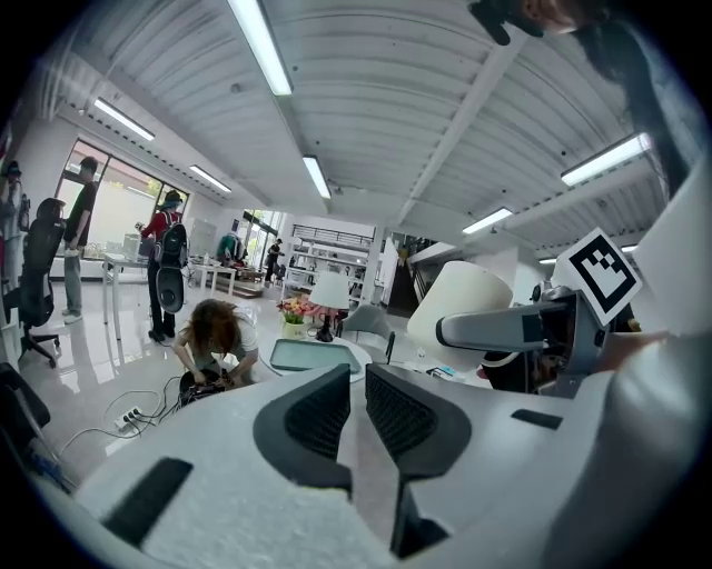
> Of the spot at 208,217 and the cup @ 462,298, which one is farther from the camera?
the spot at 208,217
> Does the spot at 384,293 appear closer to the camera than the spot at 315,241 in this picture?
no
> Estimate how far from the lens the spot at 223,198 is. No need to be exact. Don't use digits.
three hundred eighty-eight centimetres
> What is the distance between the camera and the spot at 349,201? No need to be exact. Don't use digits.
three hundred eighty centimetres
